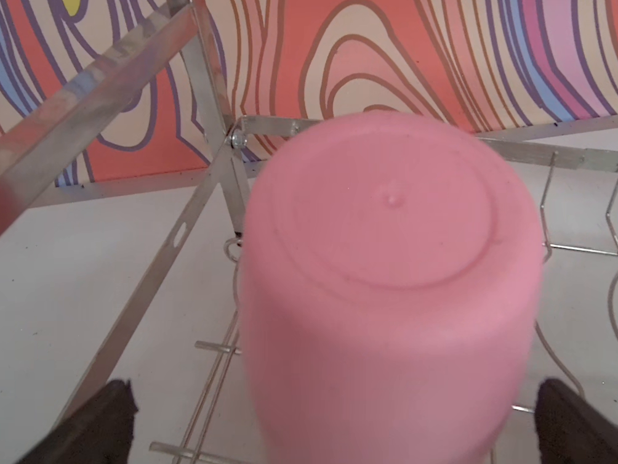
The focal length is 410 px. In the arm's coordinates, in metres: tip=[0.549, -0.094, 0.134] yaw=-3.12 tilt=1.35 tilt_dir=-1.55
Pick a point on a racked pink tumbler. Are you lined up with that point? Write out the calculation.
Racked pink tumbler: pixel (393, 259)
Spot straight below the gripper: (329, 410)
Offset right in the picture ≈ 0.012 m
Offset up in the picture ≈ 0.006 m
Picture right, in the arm's axes = (cos(yaw), sin(yaw)) = (cos(-3.12), sin(-3.12)) = (-1.000, -0.022)
Picture up, in the arm's axes = (-sin(yaw), cos(yaw)) = (0.022, -1.000)
Move = offset right × picture right + offset up × picture up = 0.012 × (-1.000, -0.022) + 0.006 × (0.022, -1.000) = (-0.012, -0.006) m
Goal = tip + move = (0.549, -0.094) + (-0.012, -0.006) = (0.537, -0.100) m
Length of the move = √((-0.012)² + (-0.006)²) = 0.013 m
Lined up (within 0.02 m)? 0.013 < 0.02, so yes
